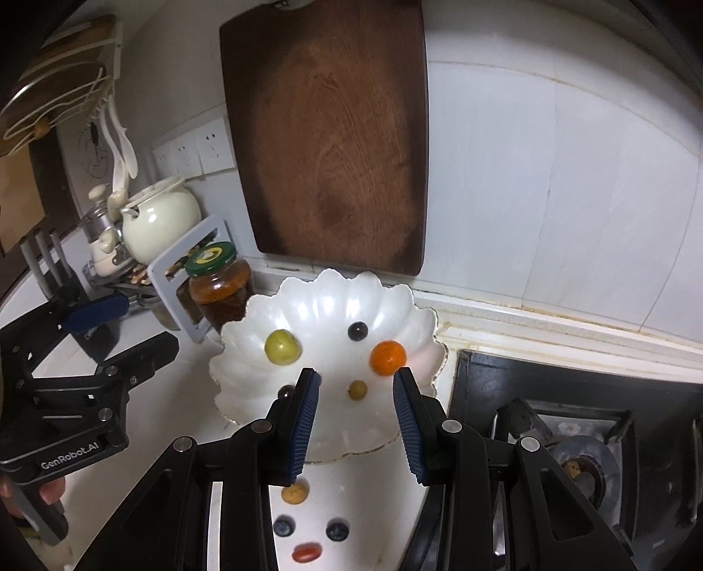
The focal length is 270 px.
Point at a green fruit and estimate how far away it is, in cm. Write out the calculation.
Position in the image: (281, 348)
Opposite edges: (271, 333), (292, 362)
Size in pixels = sqrt((292 - 271)^2 + (362 - 333)^2) = 36 px
True size: about 4.8 cm
Distance from the camera = focal length * true size / size in pixels = 270 * 4.8 / 36 = 36.0 cm
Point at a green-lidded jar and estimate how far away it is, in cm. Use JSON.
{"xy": [220, 286], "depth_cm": 34.4}
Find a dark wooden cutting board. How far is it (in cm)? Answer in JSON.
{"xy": [325, 84], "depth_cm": 22.4}
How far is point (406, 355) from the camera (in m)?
0.324
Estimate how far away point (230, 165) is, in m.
0.365
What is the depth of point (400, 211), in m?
0.297
